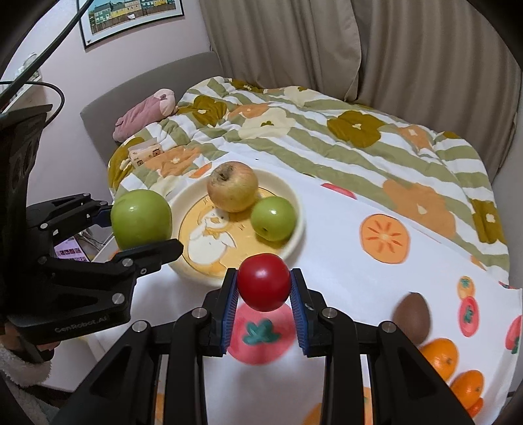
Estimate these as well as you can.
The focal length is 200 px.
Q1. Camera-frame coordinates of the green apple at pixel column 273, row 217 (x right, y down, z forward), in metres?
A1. [0.013, -0.006, 0.224]

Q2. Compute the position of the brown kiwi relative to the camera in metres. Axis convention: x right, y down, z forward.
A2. [0.153, 0.096, 0.146]

